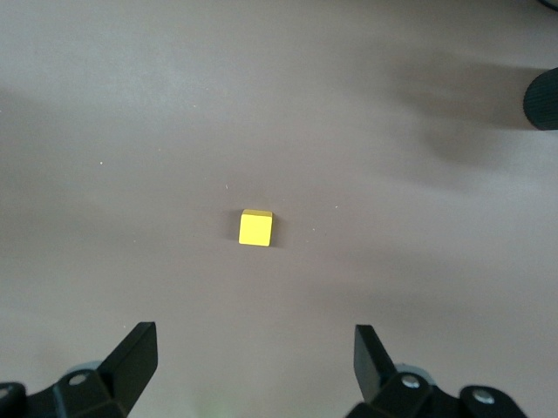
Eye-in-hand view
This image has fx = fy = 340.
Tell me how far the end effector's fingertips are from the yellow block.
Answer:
Looks like 15.4 inches.
